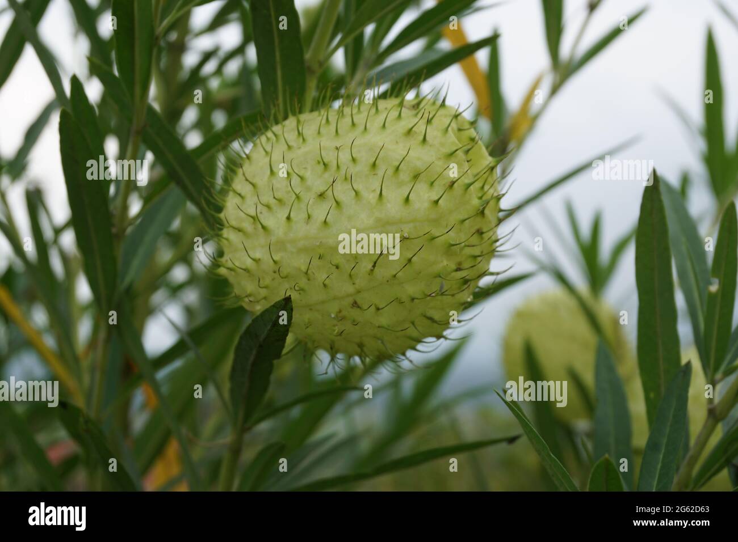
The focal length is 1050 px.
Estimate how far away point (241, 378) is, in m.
0.238
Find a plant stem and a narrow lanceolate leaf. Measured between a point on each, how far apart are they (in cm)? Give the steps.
Plant stem: at (231, 456), depth ≈ 25.7 cm
Narrow lanceolate leaf: at (655, 299), depth ≈ 25.0 cm
Offset across the image ≈ 10.9 cm
Depth offset = 25.7 − 25.0 = 0.7 cm
Straight-line distance = √(offset across the image² + depth offset²) = √(10.9² + 0.7²) = 10.9 cm
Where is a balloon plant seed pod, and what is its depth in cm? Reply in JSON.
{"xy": [362, 223], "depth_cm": 21.3}
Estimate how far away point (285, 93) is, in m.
0.248
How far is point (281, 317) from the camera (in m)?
0.215
